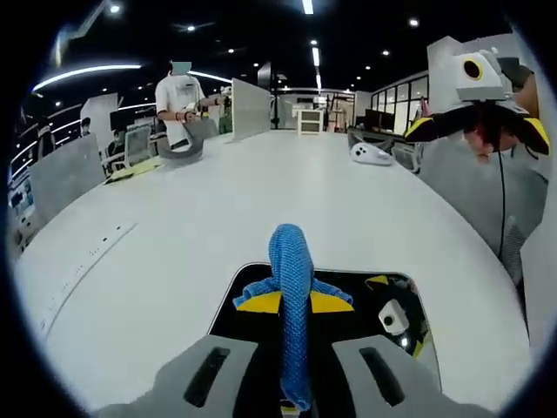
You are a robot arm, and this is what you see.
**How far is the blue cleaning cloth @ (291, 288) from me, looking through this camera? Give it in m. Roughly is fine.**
0.10 m or so.

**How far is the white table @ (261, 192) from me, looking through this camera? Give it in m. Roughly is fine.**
0.31 m or so.

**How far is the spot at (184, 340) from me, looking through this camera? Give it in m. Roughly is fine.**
0.09 m or so.

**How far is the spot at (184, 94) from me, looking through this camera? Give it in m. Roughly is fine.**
1.05 m or so.

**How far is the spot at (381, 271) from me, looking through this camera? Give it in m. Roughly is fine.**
0.16 m or so.

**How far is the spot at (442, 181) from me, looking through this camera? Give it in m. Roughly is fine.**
0.34 m or so.

